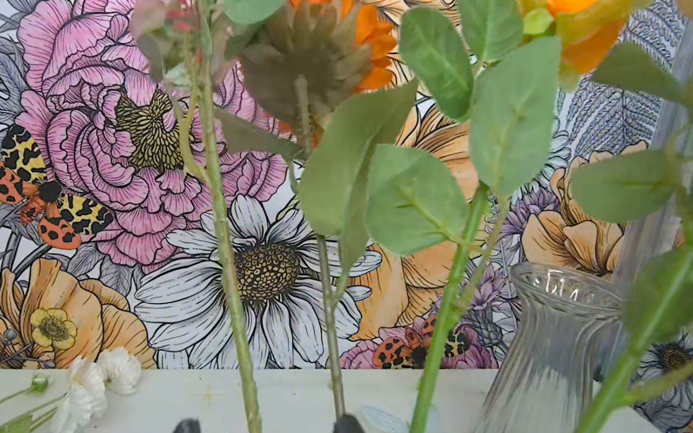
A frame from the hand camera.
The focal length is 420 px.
Give me the depth of the spot at [271, 243]. (Unit: mm) Just the number.
564
Quick one: depth of the spot at [640, 427] in mm? Just the number.
634
Measure the straight-line distance from the spot at [546, 100] to the spot at [88, 310]. (Unit: mm) Just the number.
564
How far away from the viewer does the spot at [508, 229] sit in mm? Just the number.
673
What's the camera's distance to the spot at [44, 18] in mm? Just the number.
416
Which of the two, the spot at [88, 310] or the spot at [68, 43], is further from the camera?
spot at [88, 310]
From where this photo was taken, how far away is the spot at [546, 100] in mm? Just the number.
164
